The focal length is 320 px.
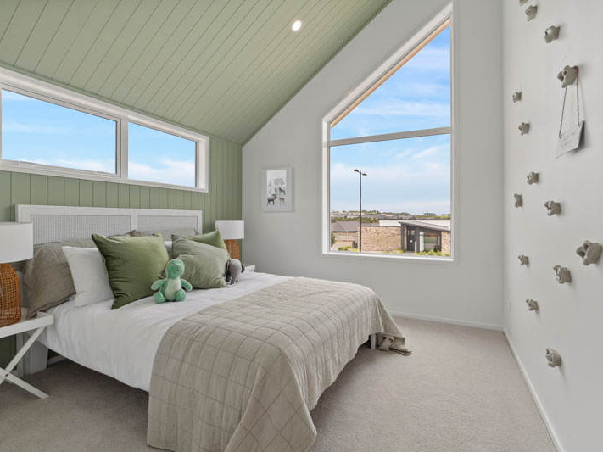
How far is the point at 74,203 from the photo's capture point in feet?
8.64

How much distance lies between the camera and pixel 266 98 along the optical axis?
4.06m

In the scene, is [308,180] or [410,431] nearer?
[410,431]

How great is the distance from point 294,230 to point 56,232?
2581 mm

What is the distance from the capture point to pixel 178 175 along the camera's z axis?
3781 mm

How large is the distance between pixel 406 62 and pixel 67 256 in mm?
3968

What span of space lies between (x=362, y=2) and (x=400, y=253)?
285cm

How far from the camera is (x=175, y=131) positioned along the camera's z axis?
12.0 feet

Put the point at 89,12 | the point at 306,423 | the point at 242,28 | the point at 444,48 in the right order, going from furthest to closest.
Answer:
1. the point at 444,48
2. the point at 242,28
3. the point at 89,12
4. the point at 306,423

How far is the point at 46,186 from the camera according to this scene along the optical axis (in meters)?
2.45

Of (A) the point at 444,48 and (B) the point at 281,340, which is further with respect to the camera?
(A) the point at 444,48

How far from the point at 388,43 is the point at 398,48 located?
0.48 ft

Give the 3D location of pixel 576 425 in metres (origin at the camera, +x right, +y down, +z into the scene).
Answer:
(1.16, 0.84, 1.34)

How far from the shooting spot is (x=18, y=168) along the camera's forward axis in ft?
7.49

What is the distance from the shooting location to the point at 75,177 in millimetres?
2636

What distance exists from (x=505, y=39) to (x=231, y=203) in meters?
3.56

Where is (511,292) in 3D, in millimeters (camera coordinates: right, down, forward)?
(1844, 587, 2801)

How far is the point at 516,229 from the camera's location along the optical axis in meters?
2.55

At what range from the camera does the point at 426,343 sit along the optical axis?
287 centimetres

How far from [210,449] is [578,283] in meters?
1.72

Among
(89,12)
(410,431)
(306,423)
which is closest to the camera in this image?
(306,423)

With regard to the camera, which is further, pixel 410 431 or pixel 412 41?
pixel 412 41

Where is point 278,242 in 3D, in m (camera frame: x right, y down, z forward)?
(-0.32, 0.23, 4.42)
